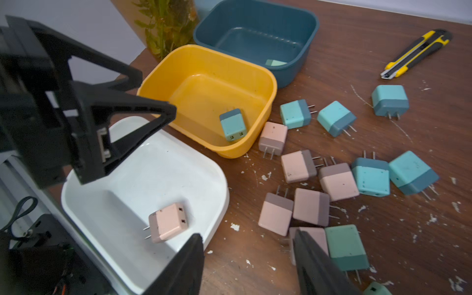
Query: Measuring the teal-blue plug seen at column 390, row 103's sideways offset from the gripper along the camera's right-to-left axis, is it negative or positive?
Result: Negative
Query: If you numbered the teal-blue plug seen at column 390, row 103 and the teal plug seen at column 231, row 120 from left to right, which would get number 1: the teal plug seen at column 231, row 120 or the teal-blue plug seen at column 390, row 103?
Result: The teal plug
